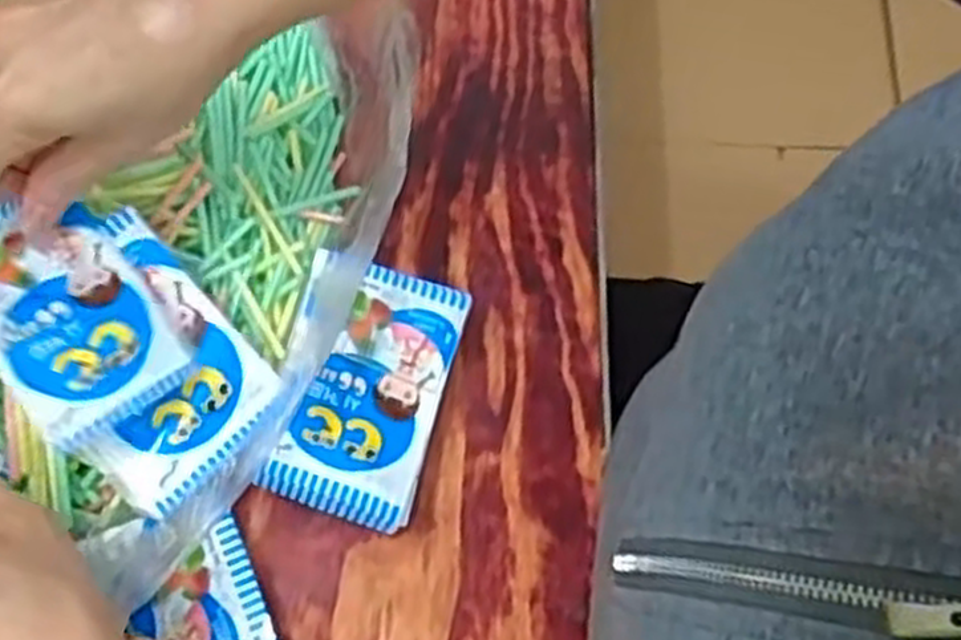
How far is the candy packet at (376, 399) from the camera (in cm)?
43.7
